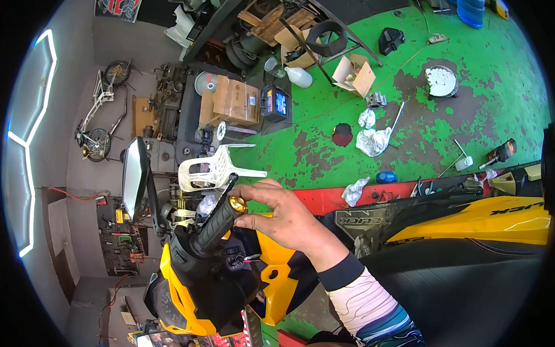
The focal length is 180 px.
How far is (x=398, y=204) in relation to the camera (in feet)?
1.854

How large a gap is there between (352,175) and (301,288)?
32.91 inches

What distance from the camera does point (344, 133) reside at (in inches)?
47.66

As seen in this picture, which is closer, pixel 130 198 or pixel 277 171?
pixel 130 198

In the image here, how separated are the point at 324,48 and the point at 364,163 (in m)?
0.801

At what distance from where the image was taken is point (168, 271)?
25.1 centimetres

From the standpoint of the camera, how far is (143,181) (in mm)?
216

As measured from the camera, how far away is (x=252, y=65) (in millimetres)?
2057

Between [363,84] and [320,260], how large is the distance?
3.817 feet

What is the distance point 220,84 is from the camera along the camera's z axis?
1.581 metres

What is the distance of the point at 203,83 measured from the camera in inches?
81.21

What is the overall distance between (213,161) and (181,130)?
2.607 ft

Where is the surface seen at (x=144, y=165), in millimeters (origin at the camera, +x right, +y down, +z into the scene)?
(-196, -10, 212)

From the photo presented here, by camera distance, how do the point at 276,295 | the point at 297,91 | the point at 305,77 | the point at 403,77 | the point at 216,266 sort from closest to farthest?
the point at 216,266 < the point at 276,295 < the point at 403,77 < the point at 305,77 < the point at 297,91

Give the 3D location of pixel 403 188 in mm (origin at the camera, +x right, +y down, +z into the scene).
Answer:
(685, 87, 800)

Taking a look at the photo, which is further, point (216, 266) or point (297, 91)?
point (297, 91)

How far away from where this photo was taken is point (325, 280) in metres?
0.233

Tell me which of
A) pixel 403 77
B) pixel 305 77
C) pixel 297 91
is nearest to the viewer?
pixel 403 77

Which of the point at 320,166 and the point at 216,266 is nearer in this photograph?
the point at 216,266

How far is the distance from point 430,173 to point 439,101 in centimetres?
45.5

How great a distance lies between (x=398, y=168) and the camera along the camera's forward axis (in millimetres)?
927

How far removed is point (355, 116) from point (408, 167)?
0.516 m

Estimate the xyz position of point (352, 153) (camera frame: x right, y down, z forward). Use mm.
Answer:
(519, -134, 1163)
